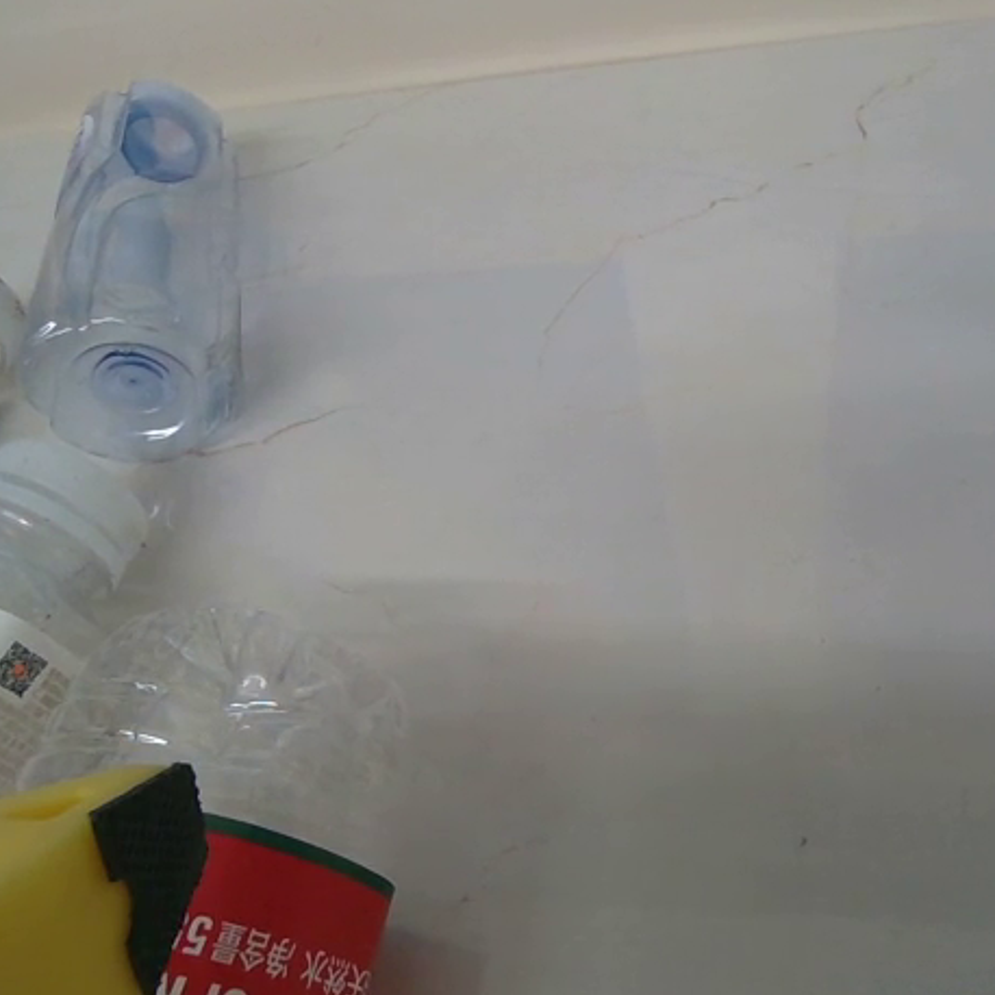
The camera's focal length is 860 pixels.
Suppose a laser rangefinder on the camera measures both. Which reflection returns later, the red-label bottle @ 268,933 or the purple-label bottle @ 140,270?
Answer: the purple-label bottle
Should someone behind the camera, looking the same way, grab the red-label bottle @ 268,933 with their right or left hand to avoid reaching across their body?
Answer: left
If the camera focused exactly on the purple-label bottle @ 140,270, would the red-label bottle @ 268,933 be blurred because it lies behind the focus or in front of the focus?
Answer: in front of the focus
